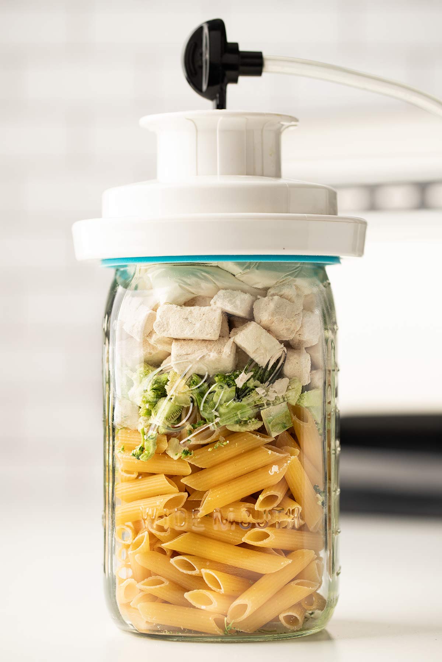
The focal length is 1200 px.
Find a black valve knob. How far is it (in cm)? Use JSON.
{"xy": [217, 61], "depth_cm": 51.9}
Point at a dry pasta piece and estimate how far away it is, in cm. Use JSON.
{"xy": [227, 552], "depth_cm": 49.4}
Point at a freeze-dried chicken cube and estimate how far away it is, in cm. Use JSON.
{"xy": [188, 321], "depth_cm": 48.8}
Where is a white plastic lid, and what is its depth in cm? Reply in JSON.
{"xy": [218, 197], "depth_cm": 49.4}
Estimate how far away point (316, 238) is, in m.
0.499
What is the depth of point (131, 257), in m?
0.508
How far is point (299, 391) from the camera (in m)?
0.501
